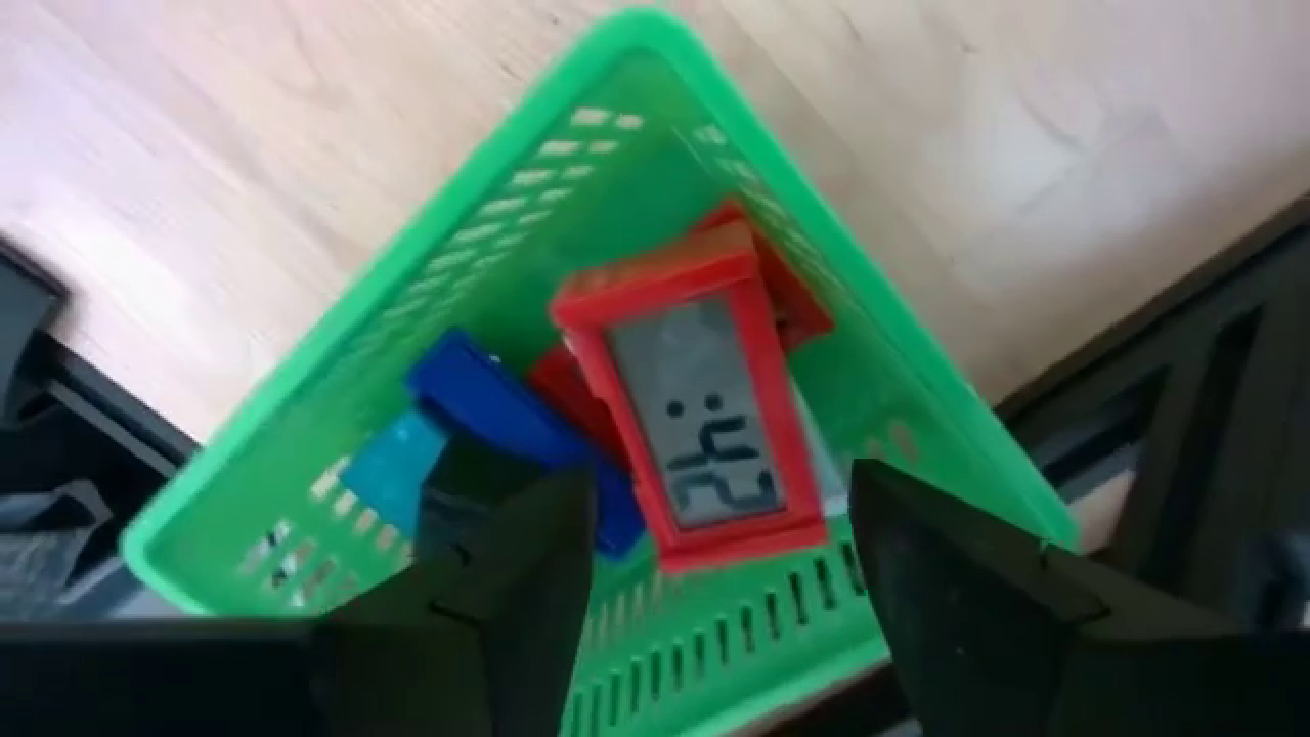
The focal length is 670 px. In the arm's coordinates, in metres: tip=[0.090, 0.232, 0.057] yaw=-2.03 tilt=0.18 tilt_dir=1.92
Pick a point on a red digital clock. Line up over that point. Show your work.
Red digital clock: at (696, 418)
Spot straight below the gripper: (731, 409)
Error right in the picture ≈ -0.007 m
Error up in the picture ≈ -0.002 m
Picture right, in the arm's axes = (cos(yaw), sin(yaw)) = (cos(-2.03), sin(-2.03)) = (-0.443, -0.896)
Picture up, in the arm's axes = (-sin(yaw), cos(yaw)) = (0.896, -0.443)
Move = error right × picture right + error up × picture up = -0.007 × (-0.443, -0.896) + (-0.002) × (0.896, -0.443) = (0.001, 0.007) m
Target = tip + move = (0.090, 0.232) + (0.001, 0.007) = (0.091, 0.239) m
Length of the move = √(0.001² + 0.007²) = 0.007 m
Lined up to begin with (within 0.02 m)? 0.007 < 0.02, so yes
